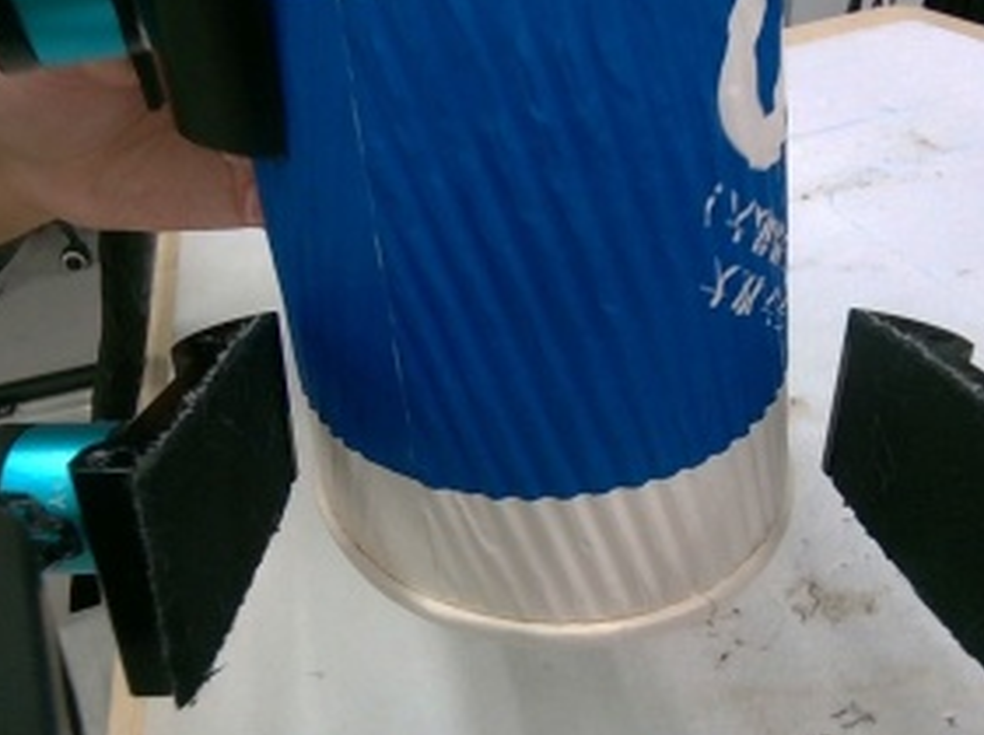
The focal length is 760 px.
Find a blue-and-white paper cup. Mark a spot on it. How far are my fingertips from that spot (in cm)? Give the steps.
Where the fingertips would meet: pixel (561, 445), depth ≈ 11.2 cm
Blue-and-white paper cup: pixel (523, 190), depth ≈ 7.1 cm
Ahead = object depth - fingertip depth = 7.1 - 11.2 = -4.1 cm
Right of the fingertips ≈ -0.7 cm
Down from the fingertips ≈ -2.6 cm
Straight-line distance = √(ahead² + right² + down²) = √((-4.1)² + (-0.7)² + (-2.6)²) = 4.9 cm
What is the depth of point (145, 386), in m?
0.316
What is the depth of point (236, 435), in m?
0.092
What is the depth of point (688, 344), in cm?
8.2
